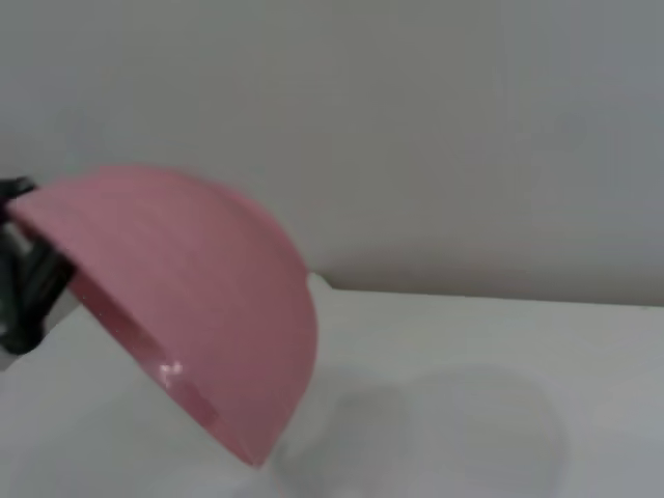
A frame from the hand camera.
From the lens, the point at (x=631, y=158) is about 38 centimeters away.
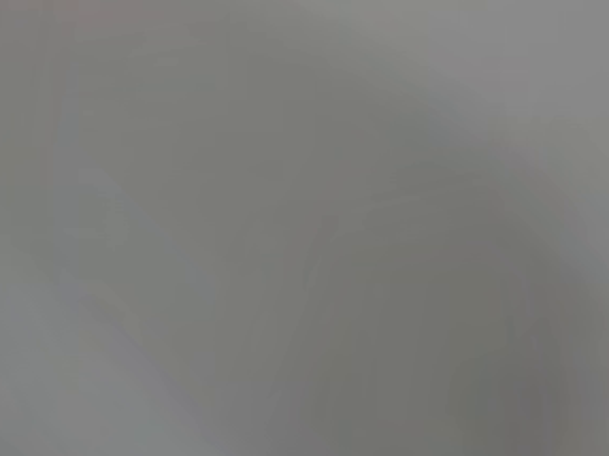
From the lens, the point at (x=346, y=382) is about 26 centimeters away.
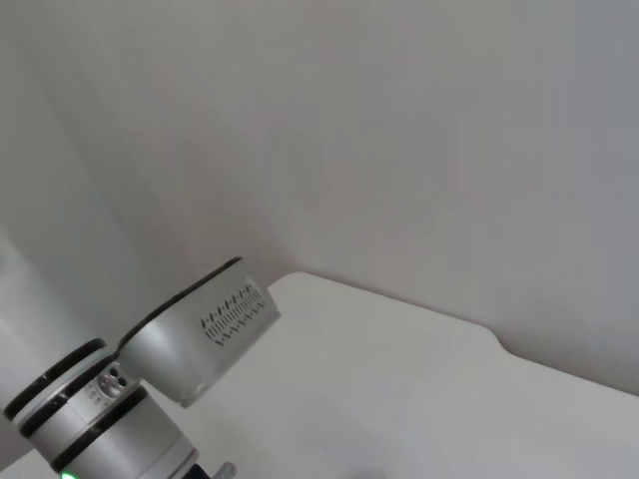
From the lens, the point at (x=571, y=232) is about 47 centimeters away.
